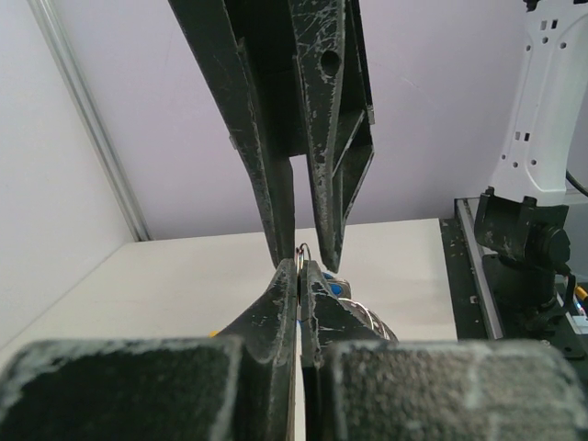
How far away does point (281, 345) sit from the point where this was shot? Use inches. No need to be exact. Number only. 3
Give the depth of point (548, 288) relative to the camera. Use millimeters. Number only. 440
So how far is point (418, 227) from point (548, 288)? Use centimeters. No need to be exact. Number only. 29
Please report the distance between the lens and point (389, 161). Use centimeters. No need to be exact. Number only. 76
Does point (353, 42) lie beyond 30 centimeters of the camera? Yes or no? no
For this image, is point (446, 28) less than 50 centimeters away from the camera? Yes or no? no
